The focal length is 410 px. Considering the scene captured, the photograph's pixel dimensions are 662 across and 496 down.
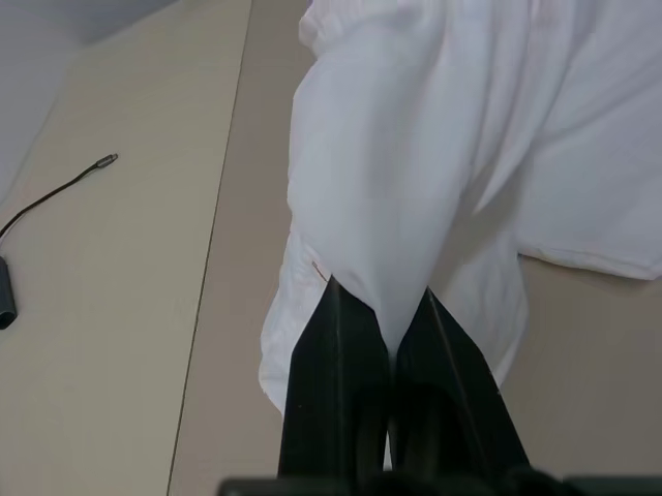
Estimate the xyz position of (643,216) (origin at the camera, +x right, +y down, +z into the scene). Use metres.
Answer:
(0.147, -0.017, 0.187)

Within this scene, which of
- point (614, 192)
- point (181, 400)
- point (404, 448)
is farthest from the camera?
point (181, 400)

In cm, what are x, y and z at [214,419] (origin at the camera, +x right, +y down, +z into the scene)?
(-6.7, 10.0, 24.3)

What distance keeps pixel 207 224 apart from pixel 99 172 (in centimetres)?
24.0

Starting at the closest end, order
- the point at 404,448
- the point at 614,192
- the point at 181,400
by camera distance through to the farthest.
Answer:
the point at 404,448
the point at 614,192
the point at 181,400

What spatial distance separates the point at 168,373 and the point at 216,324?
4.9 cm

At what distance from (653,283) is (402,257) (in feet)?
0.600

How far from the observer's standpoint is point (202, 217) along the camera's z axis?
1.159ft

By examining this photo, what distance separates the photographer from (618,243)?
7.39 inches

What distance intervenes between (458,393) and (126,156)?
0.511 metres

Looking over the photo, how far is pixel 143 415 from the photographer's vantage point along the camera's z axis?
0.267m

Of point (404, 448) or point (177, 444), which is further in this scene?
point (177, 444)

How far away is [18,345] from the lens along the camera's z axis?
0.381 meters

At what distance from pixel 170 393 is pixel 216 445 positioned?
5.5cm

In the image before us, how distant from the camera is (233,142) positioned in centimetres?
38.2

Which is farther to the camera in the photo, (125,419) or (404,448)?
(125,419)

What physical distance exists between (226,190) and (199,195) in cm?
4.3

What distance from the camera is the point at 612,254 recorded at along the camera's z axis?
18.6cm

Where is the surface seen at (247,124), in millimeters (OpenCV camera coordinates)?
(-76, -122, 389)

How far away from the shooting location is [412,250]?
0.218ft

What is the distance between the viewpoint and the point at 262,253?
0.957 ft

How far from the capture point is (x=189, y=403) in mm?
253
